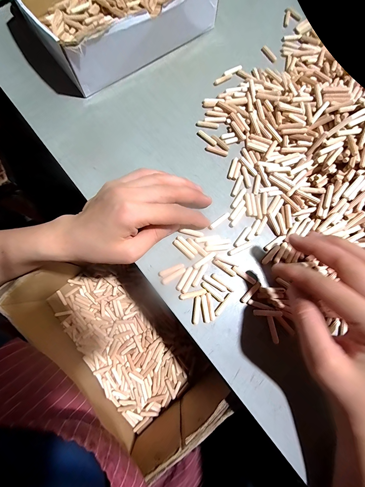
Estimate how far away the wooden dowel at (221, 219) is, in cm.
25.8
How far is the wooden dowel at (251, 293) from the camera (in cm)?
24.0
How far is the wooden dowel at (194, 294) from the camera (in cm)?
23.8
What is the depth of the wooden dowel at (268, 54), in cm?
32.3
